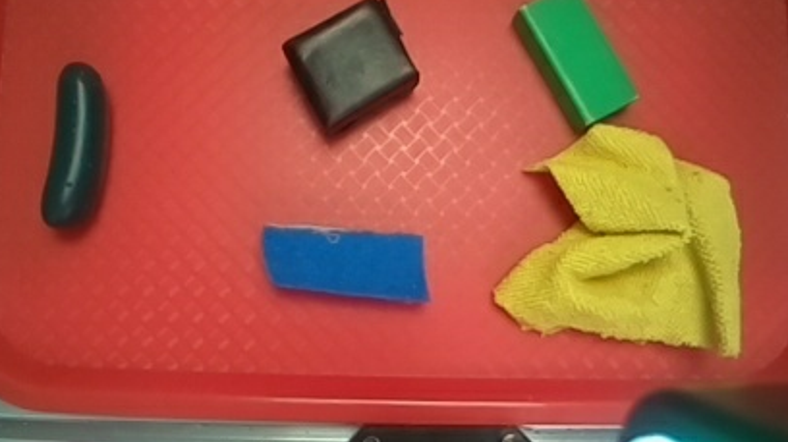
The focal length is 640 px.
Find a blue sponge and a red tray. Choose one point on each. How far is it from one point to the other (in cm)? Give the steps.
Blue sponge: pixel (344, 265), depth ≈ 28.1 cm
Red tray: pixel (190, 348), depth ≈ 28.7 cm
Offset in the image plane ≈ 8.0 cm
Depth offset = 28.7 - 28.1 = 0.6 cm
Distance = √(offset in the image plane² + depth offset²) = √(8.0² + 0.6²) = 8.0 cm
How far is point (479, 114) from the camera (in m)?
0.294
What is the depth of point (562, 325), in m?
0.286
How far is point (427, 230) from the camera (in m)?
0.291
